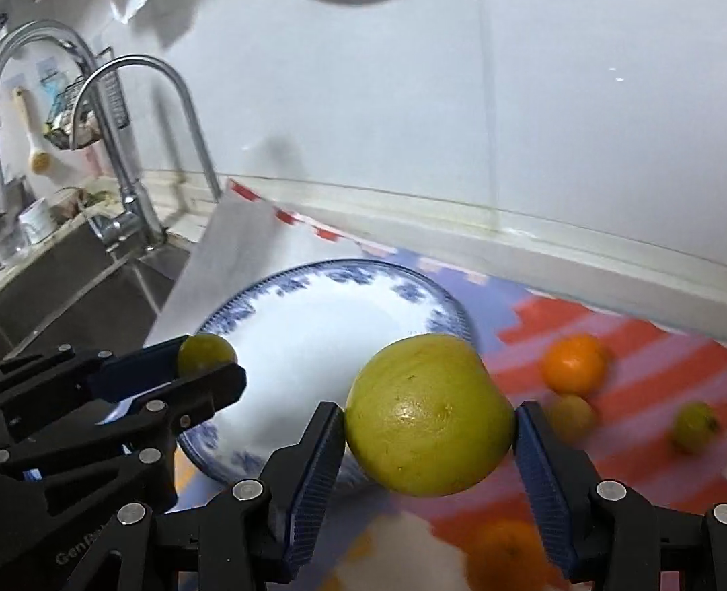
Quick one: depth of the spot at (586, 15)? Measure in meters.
It's 0.165 meters away.
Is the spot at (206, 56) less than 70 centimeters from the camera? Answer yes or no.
Yes.
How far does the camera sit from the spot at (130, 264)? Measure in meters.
I'd estimate 0.538 meters.
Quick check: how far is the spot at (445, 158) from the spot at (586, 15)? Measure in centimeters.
About 14.6 centimeters apart.
